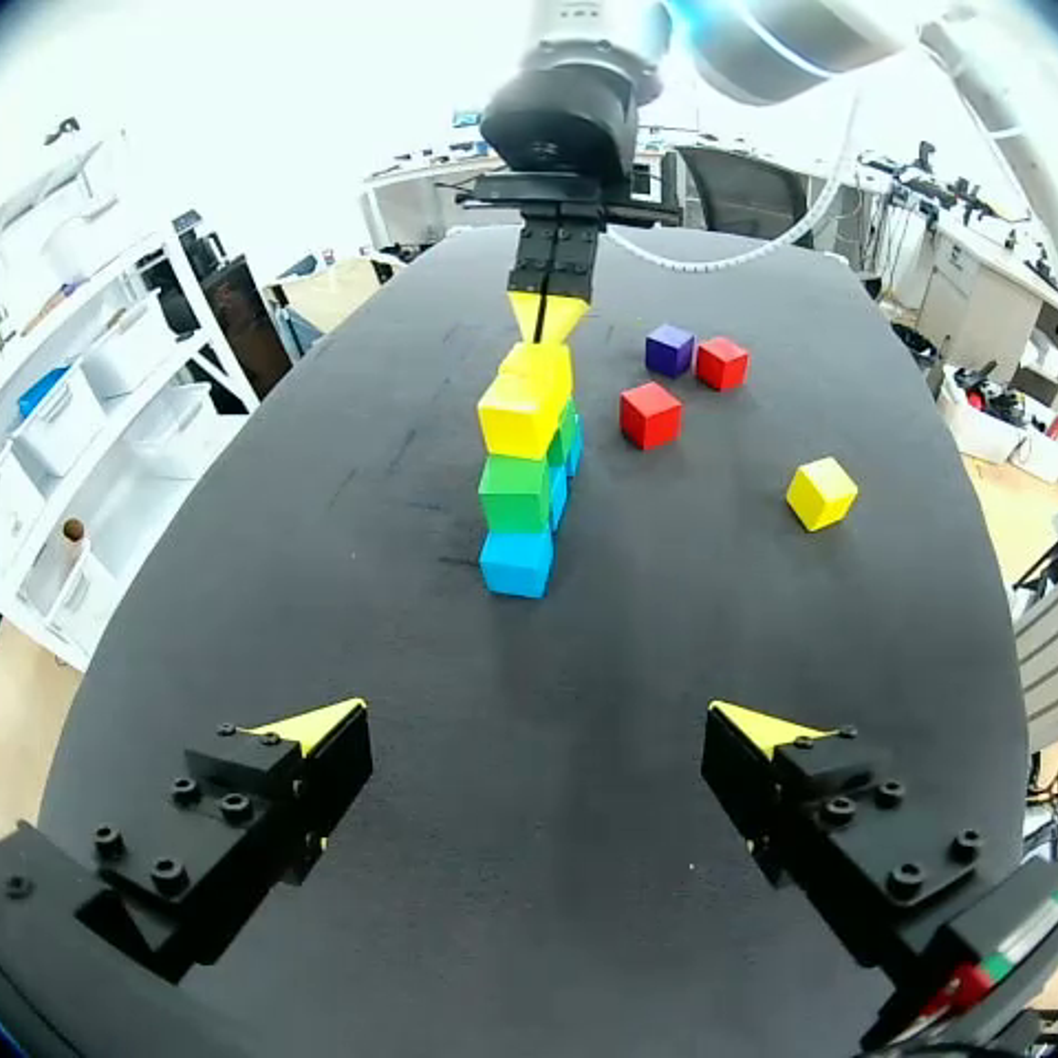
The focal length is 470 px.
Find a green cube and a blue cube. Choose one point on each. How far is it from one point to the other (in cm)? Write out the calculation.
Green cube: pixel (516, 486), depth ~ 21.8 cm
Blue cube: pixel (516, 560), depth ~ 22.9 cm
Difference across the image ~ 3.6 cm
Depth difference = 22.9 - 21.8 = 1.1 cm
Straight-line distance = sqrt(difference across the image**2 + depth difference**2) = sqrt(3.6**2 + 1.1**2) = 3.8 cm
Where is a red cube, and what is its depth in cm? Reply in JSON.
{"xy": [649, 408], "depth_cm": 29.0}
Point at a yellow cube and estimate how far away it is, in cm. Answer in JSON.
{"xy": [818, 494], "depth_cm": 23.5}
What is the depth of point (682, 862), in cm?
16.0
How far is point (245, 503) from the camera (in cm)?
33.0
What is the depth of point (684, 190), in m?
1.85
